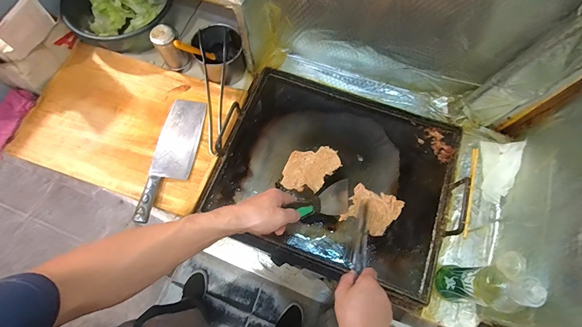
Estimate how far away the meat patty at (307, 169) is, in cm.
67.3
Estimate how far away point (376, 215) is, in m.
0.631
